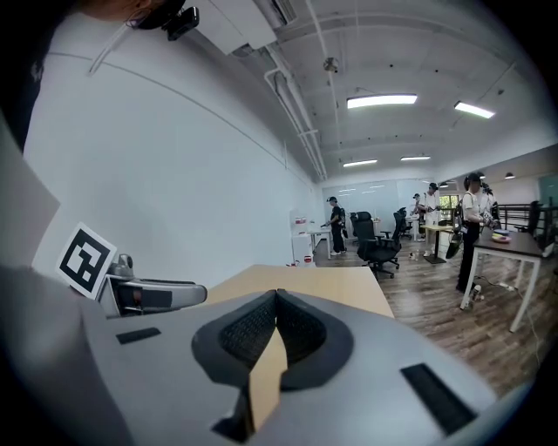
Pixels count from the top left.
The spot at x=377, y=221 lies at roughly 3.96 metres from the camera.
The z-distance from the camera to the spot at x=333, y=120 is 2.69 metres.
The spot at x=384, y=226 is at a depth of 4.07 metres.
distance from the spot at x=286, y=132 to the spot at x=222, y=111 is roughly 1.91 metres
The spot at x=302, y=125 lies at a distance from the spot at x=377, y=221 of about 3.97 metres.
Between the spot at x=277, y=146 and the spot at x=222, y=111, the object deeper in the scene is the spot at x=277, y=146.
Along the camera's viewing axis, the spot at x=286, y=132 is 2.43 metres out.
